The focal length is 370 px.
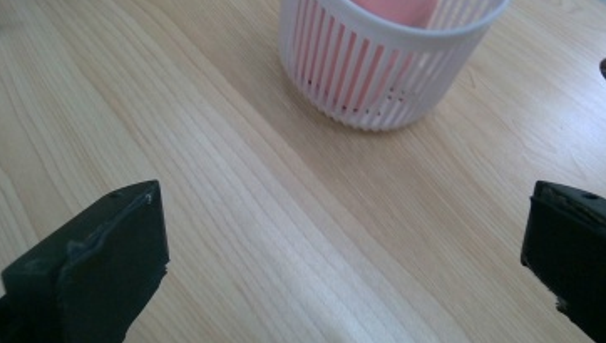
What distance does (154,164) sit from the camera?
0.713 ft

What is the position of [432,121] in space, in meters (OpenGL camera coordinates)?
(0.092, 0.035, -0.255)

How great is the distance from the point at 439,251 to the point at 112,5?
29.5 centimetres

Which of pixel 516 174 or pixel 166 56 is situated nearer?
pixel 516 174

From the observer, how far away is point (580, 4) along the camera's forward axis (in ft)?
1.15

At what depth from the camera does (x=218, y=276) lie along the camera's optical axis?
0.19m

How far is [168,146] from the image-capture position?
0.22 m

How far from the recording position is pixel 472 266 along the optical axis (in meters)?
0.20

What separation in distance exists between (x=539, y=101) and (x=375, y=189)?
16.3 centimetres

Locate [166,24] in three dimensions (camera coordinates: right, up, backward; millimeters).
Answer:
(-104, 112, -278)

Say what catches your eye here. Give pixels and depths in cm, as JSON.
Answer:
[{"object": "table", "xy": [231, 221], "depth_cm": 20.4}, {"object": "basket", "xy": [392, 52], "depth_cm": 17.0}]

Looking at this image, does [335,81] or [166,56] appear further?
[166,56]

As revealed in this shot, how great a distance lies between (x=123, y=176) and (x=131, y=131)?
1.27 inches

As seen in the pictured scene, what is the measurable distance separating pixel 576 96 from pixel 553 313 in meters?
0.18

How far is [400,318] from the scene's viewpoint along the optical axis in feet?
0.61

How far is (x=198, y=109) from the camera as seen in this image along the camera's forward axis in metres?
0.24

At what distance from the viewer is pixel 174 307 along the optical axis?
0.18m

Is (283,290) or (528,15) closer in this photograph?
(283,290)
